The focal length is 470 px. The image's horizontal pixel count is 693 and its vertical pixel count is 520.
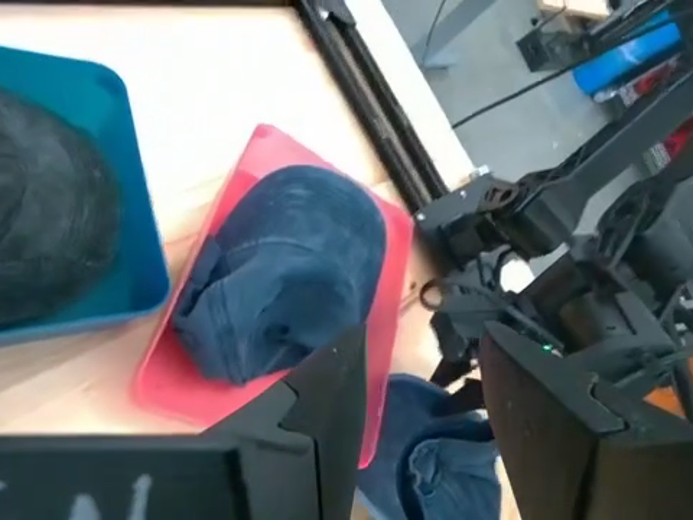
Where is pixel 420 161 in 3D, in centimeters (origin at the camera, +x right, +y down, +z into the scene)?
(10.1, -13.3, 62.3)

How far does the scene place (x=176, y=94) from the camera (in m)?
0.455

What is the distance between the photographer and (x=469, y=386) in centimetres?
43.0

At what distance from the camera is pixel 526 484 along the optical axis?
0.079 m

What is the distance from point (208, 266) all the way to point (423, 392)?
237mm

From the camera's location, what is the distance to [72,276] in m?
0.322

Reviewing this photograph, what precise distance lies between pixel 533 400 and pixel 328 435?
3.5 centimetres

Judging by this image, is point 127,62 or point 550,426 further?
point 127,62

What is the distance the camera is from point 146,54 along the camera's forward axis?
0.451m

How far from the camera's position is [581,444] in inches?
2.37

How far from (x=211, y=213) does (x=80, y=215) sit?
0.278 feet

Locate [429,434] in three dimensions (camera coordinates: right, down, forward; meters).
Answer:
(0.083, 0.174, 0.459)

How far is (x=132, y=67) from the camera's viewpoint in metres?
0.438

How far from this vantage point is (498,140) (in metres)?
2.645

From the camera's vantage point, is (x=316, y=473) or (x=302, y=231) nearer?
(x=316, y=473)

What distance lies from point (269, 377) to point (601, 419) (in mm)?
374

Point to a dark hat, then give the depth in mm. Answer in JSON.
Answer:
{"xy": [5, 188], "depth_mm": 249}
